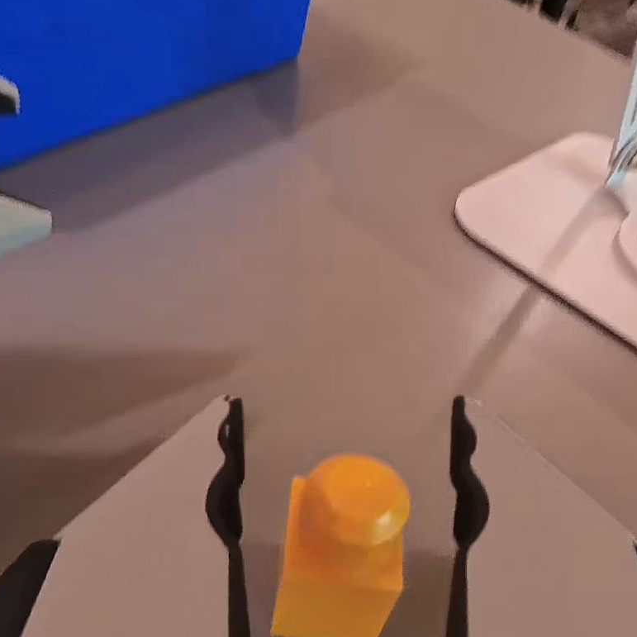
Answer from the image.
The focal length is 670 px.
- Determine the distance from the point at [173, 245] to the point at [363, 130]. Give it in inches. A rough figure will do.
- Just about 6 in.
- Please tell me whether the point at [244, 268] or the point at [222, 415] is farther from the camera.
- That would be the point at [244, 268].
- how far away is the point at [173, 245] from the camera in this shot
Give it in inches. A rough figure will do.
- I'd say 12 in.
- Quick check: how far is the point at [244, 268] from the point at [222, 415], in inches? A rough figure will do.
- Around 7 in, point to point.
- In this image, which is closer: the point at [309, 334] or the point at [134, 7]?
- The point at [309, 334] is closest.
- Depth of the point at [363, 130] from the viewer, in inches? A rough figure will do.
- 17 in.
